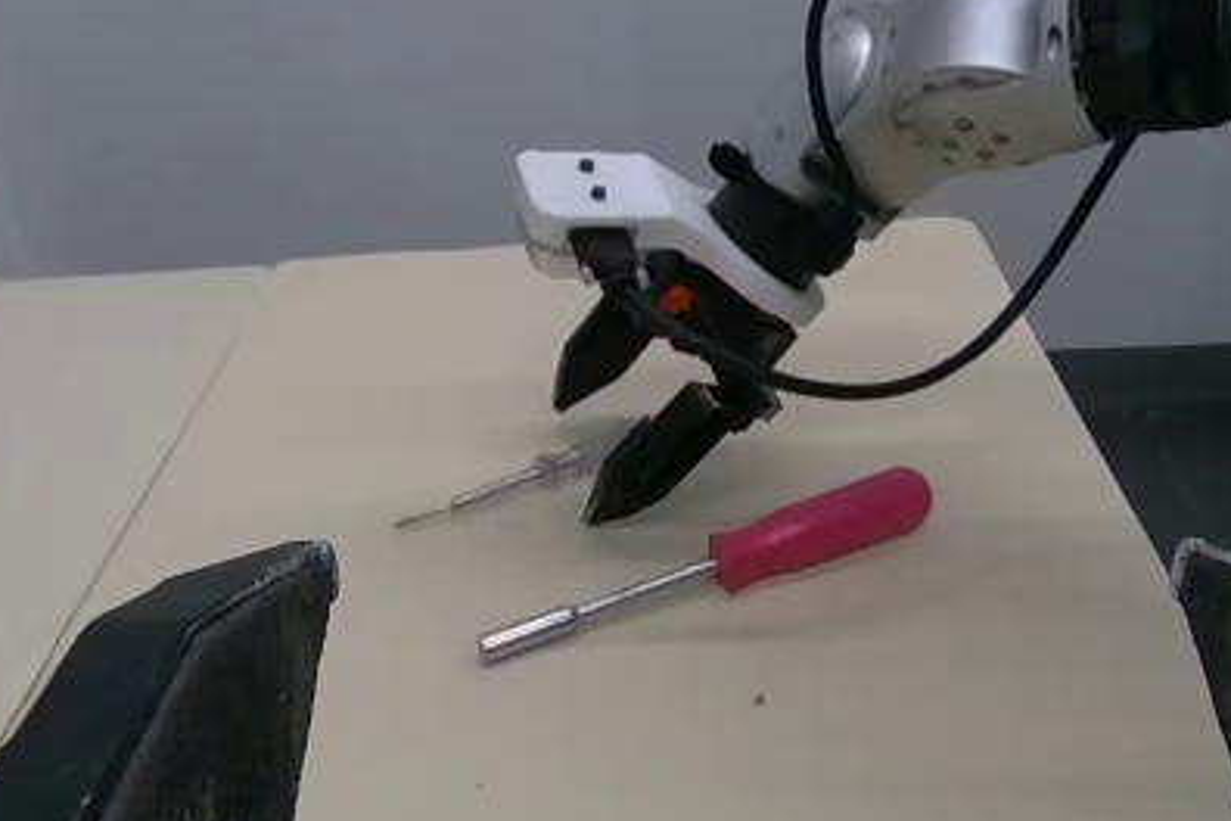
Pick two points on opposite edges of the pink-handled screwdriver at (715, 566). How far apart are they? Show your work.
Actual size ≈ 16.8 cm
Opposite edges: (479, 651), (929, 490)
Size in pixels = sqrt((929 - 479)^2 + (651 - 490)^2) = 478 px
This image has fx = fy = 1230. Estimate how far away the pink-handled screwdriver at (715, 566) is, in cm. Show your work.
Depth = focal length * actual size / size in pixels = 1230 * 16.8 / 478 = 43.2 cm
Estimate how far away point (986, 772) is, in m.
0.350
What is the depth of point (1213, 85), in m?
0.331
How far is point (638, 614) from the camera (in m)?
0.418
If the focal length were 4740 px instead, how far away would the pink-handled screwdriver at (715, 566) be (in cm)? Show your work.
Depth = focal length * actual size / size in pixels = 4740 * 16.8 / 478 = 166.6 cm
